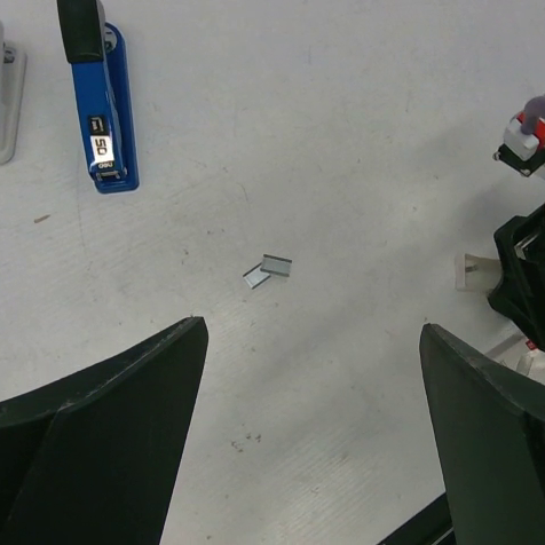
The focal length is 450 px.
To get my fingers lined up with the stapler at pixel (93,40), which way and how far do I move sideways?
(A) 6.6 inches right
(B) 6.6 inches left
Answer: (B) 6.6 inches left
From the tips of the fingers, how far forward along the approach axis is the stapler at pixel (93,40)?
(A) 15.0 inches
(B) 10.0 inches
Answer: (B) 10.0 inches
